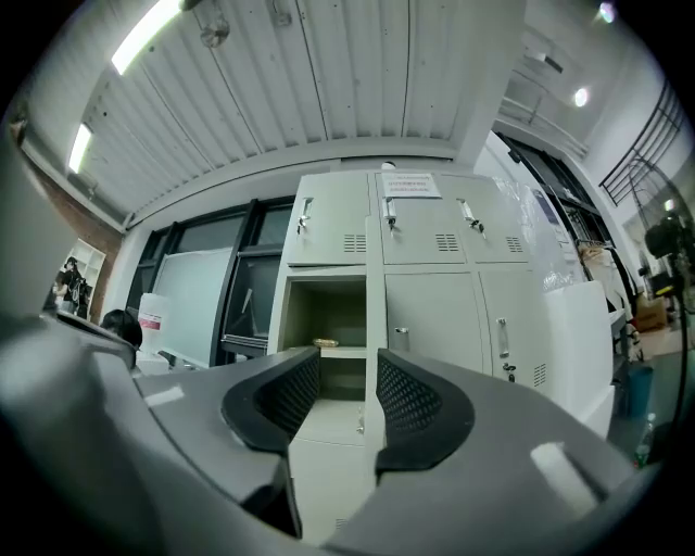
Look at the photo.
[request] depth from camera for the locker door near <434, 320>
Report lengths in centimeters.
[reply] Estimated at 38.6 centimeters.
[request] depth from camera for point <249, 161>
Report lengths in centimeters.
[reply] Estimated at 142.2 centimeters.
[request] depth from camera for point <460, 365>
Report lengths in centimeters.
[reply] Estimated at 33.5 centimeters.
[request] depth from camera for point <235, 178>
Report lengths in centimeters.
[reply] Estimated at 142.9 centimeters.
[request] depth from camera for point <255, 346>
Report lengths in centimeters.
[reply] Estimated at 107.5 centimeters.
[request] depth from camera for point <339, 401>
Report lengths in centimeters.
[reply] Estimated at 53.9 centimeters.
